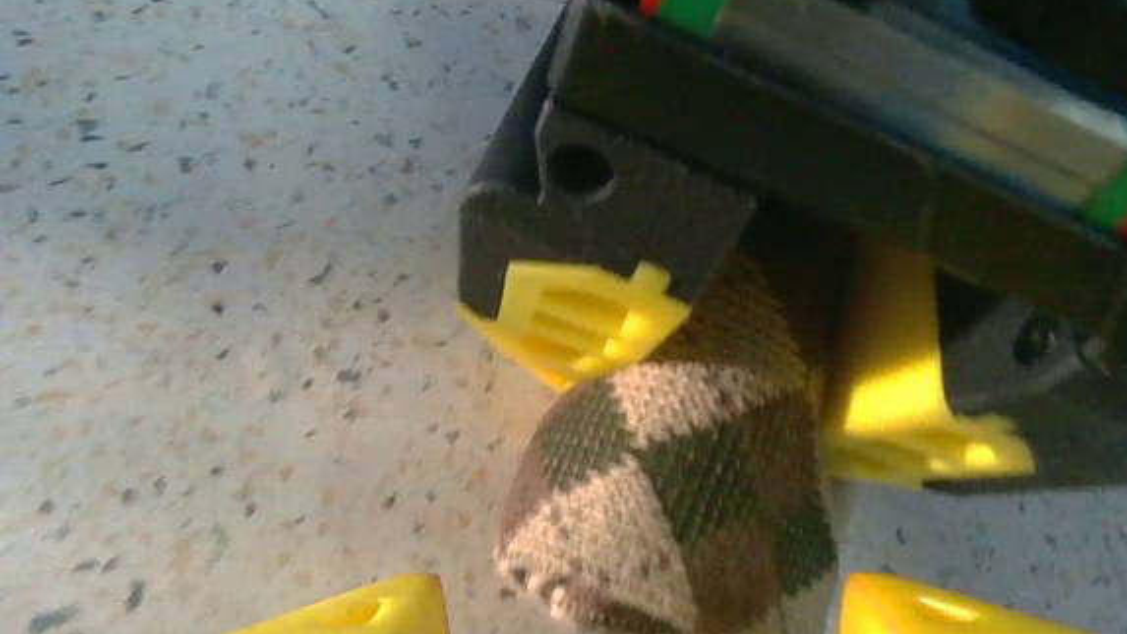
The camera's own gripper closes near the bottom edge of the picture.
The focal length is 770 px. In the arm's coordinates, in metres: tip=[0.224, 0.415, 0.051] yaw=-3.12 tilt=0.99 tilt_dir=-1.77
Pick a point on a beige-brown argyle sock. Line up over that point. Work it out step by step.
Beige-brown argyle sock: at (669, 510)
Where the gripper would land: (641, 616)
Gap right in the picture ≈ 0.002 m
Gap up in the picture ≈ 0.012 m
Picture right, in the arm's axes = (cos(yaw), sin(yaw)) = (cos(-3.12), sin(-3.12)) = (-1.000, -0.022)
Picture up, in the arm's axes = (-sin(yaw), cos(yaw)) = (0.022, -1.000)
Move = gap right × picture right + gap up × picture up = 0.002 × (-1.000, -0.022) + 0.012 × (0.022, -1.000) = (-0.002, -0.012) m
Goal = tip + move = (0.224, 0.415) + (-0.002, -0.012) = (0.222, 0.403) m
Distance to move = √((-0.002)² + (-0.012)²) = 0.012 m
Lined up before moving (within 0.02 m)? 0.012 < 0.02, so yes
